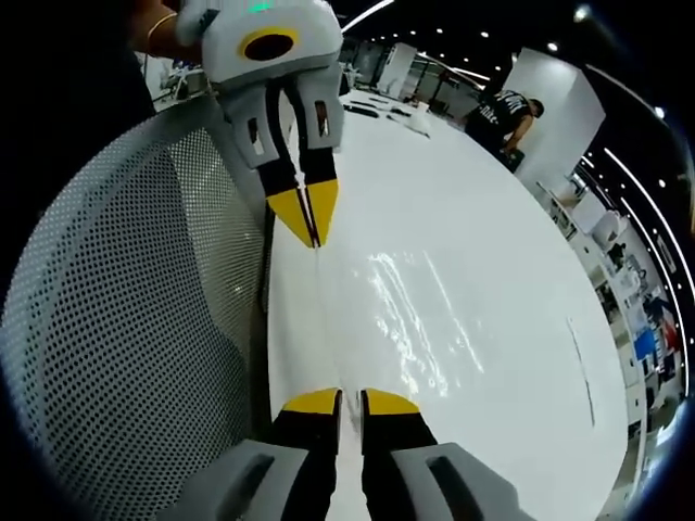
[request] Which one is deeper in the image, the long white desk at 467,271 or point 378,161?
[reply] point 378,161
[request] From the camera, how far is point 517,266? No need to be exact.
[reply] 36 centimetres
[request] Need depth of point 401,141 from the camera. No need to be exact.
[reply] 56 centimetres
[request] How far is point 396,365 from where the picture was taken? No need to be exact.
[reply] 19 centimetres
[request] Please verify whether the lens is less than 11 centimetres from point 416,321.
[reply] nope
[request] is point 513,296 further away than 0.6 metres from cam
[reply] nope
